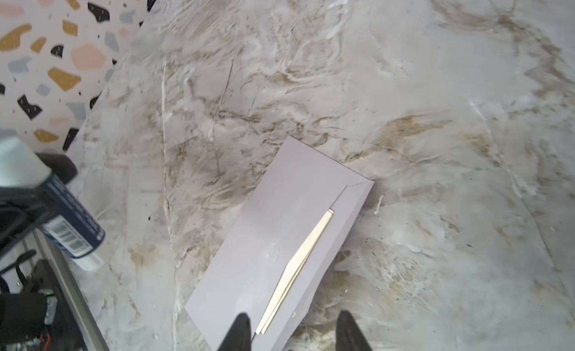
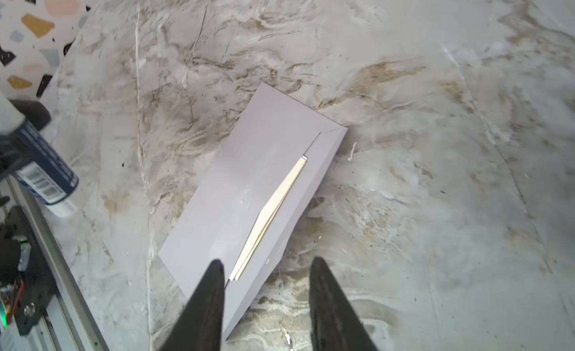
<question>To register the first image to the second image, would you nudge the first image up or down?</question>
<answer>Up.</answer>
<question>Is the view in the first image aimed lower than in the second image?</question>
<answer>No.</answer>
